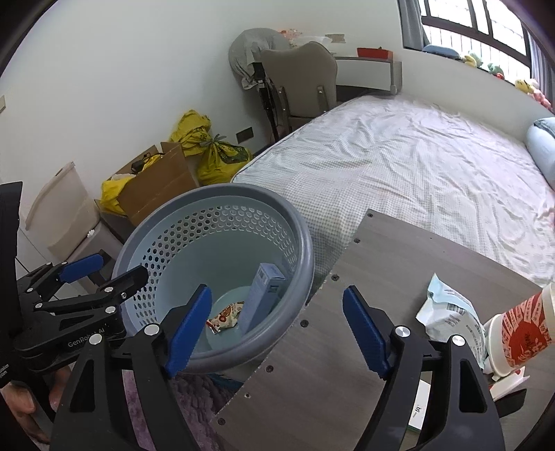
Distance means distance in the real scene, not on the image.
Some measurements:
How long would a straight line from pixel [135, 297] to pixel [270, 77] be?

Best guess: 52.7 in.

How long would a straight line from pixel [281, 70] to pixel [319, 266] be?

Best guess: 44.7 in.

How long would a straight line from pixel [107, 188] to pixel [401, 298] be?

Best guess: 38.1 in.

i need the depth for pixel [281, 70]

Its depth is about 38.0 in.

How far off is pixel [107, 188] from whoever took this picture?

Roughly 25.4 in.

